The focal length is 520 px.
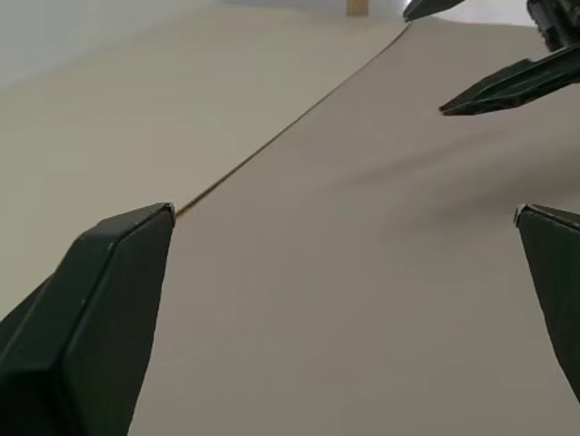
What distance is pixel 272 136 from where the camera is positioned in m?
0.491

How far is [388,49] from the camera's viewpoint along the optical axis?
69.1 centimetres

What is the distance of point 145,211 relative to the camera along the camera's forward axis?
9.5 cm

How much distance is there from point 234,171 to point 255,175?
0.021m

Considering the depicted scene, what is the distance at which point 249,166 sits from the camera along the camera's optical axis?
17.70 inches

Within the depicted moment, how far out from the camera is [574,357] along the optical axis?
0.085 meters

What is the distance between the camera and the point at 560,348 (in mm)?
89

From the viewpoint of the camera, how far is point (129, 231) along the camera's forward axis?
0.081m

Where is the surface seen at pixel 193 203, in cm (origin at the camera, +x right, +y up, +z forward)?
(-7.4, 1.2, 40.9)

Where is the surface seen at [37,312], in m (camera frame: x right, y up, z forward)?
(-0.031, -0.012, 0.066)

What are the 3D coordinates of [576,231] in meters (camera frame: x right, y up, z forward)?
(0.046, -0.002, 0.084)

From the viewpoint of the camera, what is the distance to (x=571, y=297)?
0.281 feet

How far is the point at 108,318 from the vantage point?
70 mm
